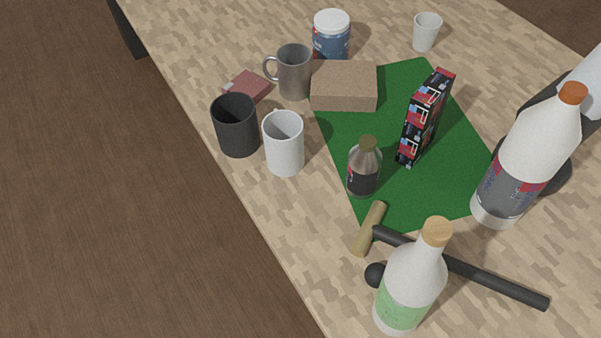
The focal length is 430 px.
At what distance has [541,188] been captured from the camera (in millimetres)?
677

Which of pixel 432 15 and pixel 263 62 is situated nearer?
pixel 263 62

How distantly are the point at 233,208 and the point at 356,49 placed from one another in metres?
0.85

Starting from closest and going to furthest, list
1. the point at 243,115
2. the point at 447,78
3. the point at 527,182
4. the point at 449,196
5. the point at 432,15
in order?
the point at 527,182 < the point at 447,78 < the point at 449,196 < the point at 243,115 < the point at 432,15

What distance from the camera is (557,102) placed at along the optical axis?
0.57 meters

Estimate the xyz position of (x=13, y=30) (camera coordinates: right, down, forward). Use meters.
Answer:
(-1.589, -0.768, 2.374)

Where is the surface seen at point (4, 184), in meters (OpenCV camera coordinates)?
(-1.228, 0.063, 1.776)

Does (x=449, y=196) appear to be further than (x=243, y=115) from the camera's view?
No

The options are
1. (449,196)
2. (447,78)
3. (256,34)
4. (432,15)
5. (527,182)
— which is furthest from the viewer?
(256,34)

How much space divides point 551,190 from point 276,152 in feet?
1.69

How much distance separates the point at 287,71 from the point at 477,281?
54.7 centimetres

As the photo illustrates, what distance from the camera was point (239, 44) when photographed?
1105 millimetres

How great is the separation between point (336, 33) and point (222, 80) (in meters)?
0.29

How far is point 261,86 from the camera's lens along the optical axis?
976 millimetres

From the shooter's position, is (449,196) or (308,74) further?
(308,74)

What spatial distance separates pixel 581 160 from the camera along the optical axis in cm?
86.5

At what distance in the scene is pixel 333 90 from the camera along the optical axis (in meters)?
0.93

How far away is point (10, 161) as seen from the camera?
1842mm

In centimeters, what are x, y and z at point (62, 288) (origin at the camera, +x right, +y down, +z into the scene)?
(-84.0, 42.2, 151.0)

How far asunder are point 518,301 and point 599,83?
356 mm

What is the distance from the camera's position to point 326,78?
951mm

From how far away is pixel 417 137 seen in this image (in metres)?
0.78

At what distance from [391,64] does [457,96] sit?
0.581 feet
